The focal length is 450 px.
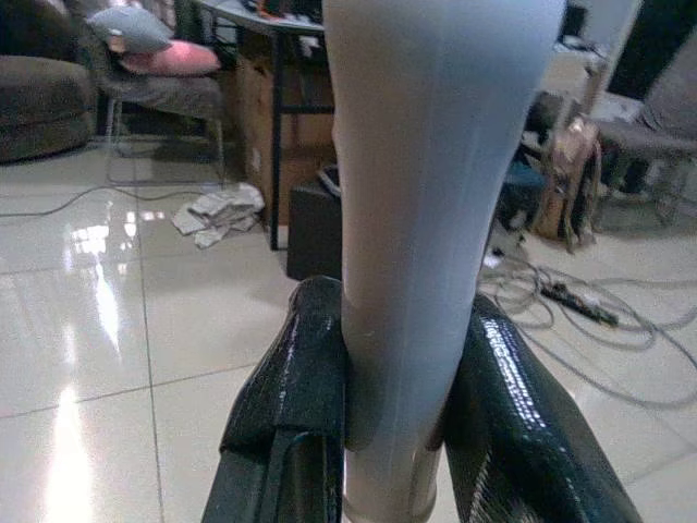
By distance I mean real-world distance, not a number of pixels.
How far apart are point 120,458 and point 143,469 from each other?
0.162 ft

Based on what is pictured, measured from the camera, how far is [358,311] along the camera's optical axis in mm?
64

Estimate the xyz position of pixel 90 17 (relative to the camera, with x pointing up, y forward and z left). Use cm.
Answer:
(76.0, 137.0, 81.7)

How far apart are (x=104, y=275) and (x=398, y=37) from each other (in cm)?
132.4

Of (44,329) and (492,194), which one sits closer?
(492,194)

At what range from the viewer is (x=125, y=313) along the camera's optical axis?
108.0 centimetres

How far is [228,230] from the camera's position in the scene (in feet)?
4.757

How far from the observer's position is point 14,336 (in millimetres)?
977

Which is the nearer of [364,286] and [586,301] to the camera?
[364,286]

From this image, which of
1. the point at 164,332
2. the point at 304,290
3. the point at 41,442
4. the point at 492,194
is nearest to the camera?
the point at 492,194

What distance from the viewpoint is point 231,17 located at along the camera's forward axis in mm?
1345

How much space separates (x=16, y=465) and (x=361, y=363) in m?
0.952

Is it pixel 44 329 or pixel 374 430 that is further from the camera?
pixel 44 329

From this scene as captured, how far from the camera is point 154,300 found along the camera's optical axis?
3.726ft

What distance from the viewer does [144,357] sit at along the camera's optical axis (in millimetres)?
973

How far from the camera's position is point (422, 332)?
6.2 cm

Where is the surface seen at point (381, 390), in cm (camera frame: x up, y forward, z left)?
(-2.0, 6.8, -0.4)

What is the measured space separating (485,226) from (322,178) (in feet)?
3.725

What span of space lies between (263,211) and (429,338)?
1.484 m

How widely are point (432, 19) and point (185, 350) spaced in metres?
1.051

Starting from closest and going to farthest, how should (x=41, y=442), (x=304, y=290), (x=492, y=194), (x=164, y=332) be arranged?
(x=492, y=194) → (x=304, y=290) → (x=41, y=442) → (x=164, y=332)

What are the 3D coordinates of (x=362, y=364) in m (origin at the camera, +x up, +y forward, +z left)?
(-0.016, 0.068, -0.001)

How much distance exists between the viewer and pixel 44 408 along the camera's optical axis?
0.844m
